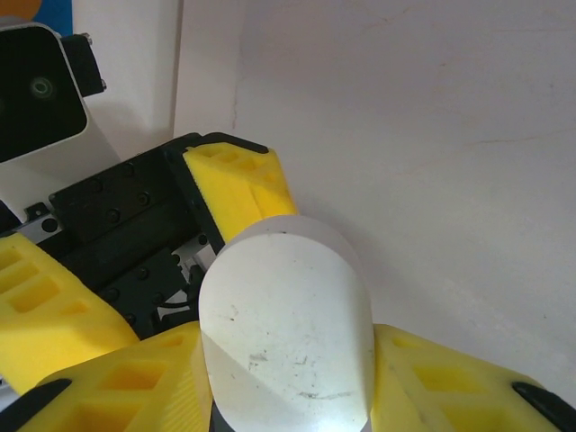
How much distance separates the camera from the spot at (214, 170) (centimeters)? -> Around 14.7 centimeters.
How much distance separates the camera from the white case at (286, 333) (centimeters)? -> Around 7.7 centimeters.
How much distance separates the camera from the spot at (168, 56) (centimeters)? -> Around 53.5 centimeters.
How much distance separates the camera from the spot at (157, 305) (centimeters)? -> Around 17.0 centimeters.
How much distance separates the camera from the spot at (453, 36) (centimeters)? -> Around 17.4 centimeters.
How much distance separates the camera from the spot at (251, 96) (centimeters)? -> Around 34.2 centimeters.
